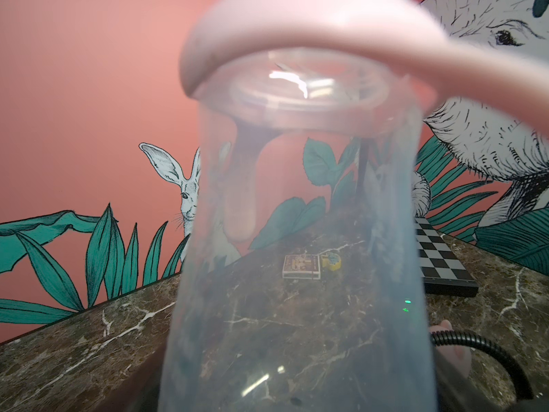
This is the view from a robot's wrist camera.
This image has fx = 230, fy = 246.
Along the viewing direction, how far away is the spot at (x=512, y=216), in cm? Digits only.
57.3
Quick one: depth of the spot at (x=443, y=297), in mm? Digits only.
458
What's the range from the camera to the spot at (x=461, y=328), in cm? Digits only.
39.6
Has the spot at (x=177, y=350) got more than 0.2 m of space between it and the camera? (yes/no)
no
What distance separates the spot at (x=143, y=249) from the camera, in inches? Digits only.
21.7
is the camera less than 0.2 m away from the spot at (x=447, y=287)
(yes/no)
no
